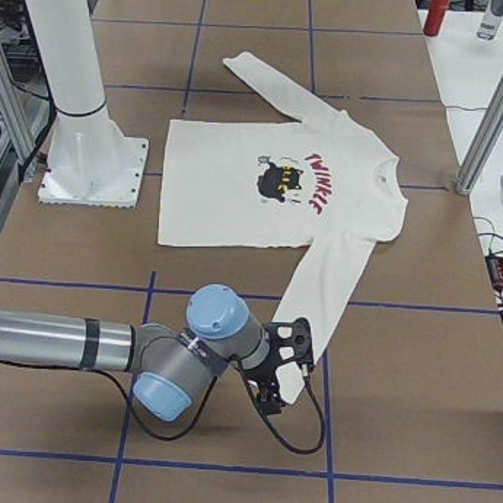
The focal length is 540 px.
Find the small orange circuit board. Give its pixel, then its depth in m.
(499, 266), 1.381 m
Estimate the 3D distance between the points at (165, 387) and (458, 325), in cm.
77.6
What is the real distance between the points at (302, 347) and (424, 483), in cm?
40.8
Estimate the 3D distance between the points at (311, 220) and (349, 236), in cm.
10.7
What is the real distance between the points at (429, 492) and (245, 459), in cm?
34.1
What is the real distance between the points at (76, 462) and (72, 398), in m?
0.135
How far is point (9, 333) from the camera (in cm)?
75.3
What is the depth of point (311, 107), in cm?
165.4
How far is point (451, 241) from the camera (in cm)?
134.6
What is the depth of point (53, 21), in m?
1.086
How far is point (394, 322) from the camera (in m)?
1.204
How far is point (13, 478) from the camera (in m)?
1.001
